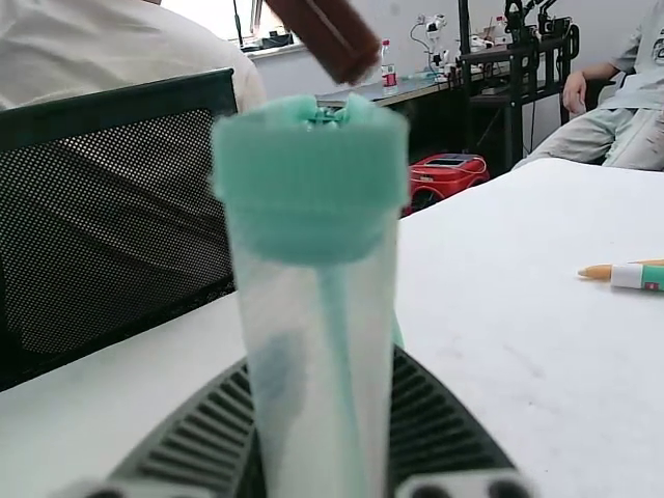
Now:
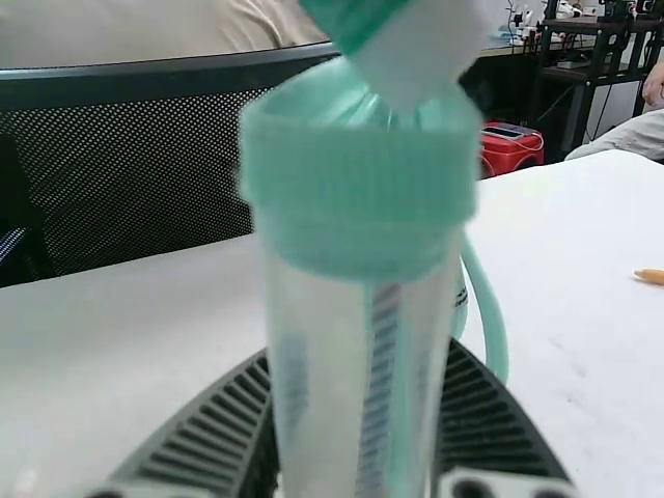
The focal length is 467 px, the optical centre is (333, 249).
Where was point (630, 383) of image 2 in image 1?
[583, 373]
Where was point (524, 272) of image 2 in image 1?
[471, 287]
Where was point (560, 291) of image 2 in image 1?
[507, 298]
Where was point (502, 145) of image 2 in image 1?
[449, 174]
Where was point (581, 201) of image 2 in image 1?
[515, 211]
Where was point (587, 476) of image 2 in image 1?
[555, 473]
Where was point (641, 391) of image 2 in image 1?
[595, 378]
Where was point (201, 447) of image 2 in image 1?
on the gripper
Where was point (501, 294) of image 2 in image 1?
[452, 312]
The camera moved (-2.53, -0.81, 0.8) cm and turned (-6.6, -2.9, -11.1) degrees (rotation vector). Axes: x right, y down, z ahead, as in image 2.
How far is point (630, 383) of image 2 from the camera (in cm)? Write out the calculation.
Same point in image 1: (583, 373)
Lens distortion: small
Without the rotation = (583, 373) rotated by (6.6, 2.9, 11.1) degrees = (582, 367)
Parallax in x = 582 - 630 = -48 px
Pixels from centre = 582 - 333 = 249 px
Depth = (focal length * move right - pixels from centre * move ahead) / parallax = (467 * (-2.53) - 249 * 0.8) / (-48) = (-1181.51 - 199.2) / (-48) = -1380.71 / (-48) = 28.8 cm
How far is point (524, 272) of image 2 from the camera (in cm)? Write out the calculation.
Same point in image 1: (471, 287)
Lens distortion: small
Without the rotation = (471, 287) rotated by (6.6, 2.9, 11.1) degrees = (491, 262)
Parallax in x = 491 - 524 = -33 px
Pixels from centre = 491 - 333 = 158 px
Depth = (focal length * move right - pixels from centre * move ahead) / parallax = (467 * (-2.53) - 158 * 0.8) / (-33) = (-1181.51 - 126.4) / (-33) = -1307.91 / (-33) = 39.6 cm
